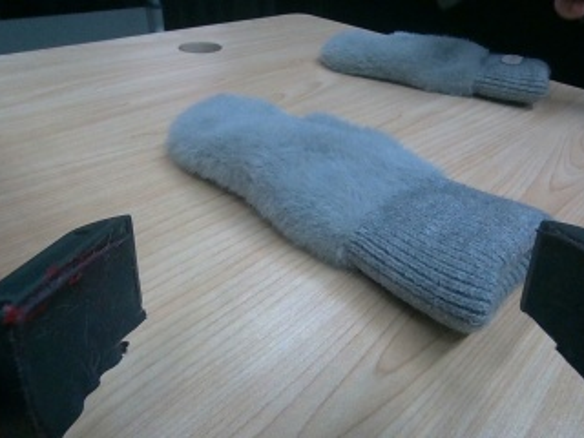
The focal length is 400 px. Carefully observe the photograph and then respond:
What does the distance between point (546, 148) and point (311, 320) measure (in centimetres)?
25.1

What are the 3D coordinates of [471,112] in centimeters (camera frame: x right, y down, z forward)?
(15.9, -9.5, 34.9)

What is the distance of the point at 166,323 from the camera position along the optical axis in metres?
0.156

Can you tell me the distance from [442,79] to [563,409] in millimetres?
315

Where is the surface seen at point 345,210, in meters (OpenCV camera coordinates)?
(0.025, -0.004, 0.185)

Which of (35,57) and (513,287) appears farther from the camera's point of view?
(35,57)

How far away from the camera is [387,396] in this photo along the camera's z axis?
0.137 m

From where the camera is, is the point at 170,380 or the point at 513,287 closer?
the point at 170,380

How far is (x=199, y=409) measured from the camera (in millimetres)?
130

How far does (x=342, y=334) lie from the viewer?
0.513 ft

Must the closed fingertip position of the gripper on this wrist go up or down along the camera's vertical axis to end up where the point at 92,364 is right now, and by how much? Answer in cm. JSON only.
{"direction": "down", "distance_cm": 1.9}

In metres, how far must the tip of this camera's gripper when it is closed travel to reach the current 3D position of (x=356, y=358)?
0.058

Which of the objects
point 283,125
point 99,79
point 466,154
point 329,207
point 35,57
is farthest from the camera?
point 35,57

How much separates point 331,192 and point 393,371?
0.284 ft

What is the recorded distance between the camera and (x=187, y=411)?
0.129 meters

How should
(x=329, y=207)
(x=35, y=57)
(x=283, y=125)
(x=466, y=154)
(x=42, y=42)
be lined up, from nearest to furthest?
(x=329, y=207), (x=283, y=125), (x=466, y=154), (x=35, y=57), (x=42, y=42)

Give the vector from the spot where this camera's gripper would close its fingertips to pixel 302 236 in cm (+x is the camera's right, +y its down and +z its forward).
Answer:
(-0.5, 0.1, 7.8)

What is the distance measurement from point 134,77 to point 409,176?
29.1 cm

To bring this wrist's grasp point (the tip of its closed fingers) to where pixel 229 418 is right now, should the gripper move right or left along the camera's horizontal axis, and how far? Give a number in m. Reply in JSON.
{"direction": "left", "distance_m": 0.031}

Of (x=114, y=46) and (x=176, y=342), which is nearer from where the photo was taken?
(x=176, y=342)

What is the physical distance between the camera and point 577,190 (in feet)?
0.825

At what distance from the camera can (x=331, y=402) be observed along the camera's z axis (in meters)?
0.134

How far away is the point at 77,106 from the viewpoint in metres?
0.315

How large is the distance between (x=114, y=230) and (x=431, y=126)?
0.292 metres

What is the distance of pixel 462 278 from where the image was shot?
145mm

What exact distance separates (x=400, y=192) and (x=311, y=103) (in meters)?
0.180

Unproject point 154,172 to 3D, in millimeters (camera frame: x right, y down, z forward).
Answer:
(-85, -29, 244)
